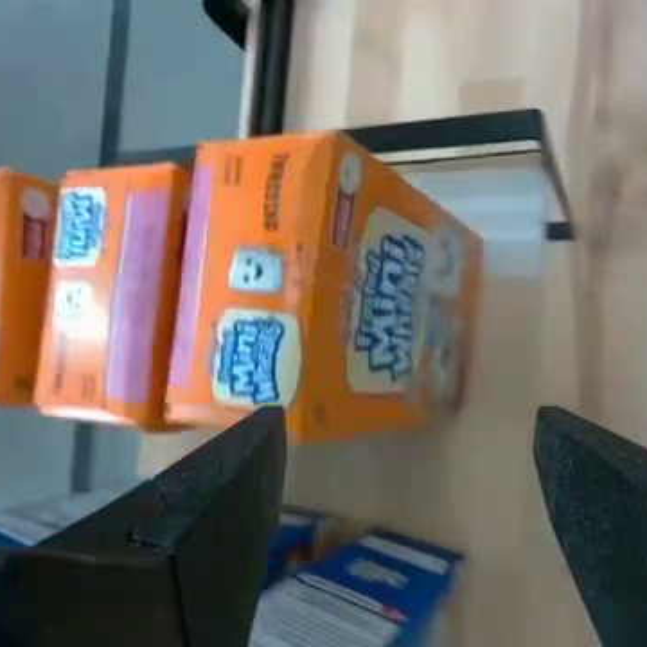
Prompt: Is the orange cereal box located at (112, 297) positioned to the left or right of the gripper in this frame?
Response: left

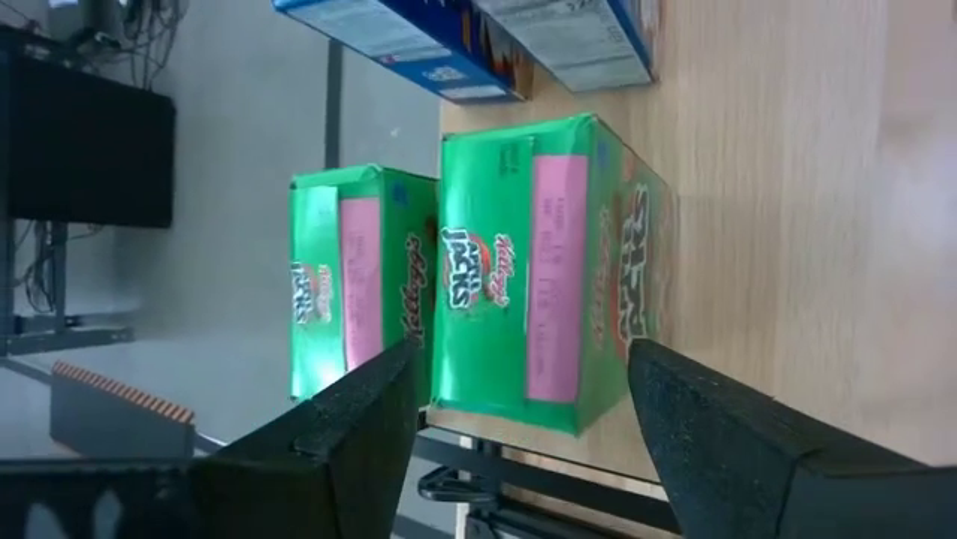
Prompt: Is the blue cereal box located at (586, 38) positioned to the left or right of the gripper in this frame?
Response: right

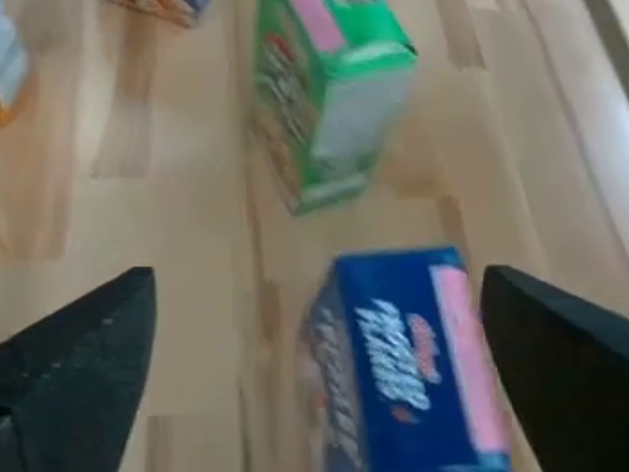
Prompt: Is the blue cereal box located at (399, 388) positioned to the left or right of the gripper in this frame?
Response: right

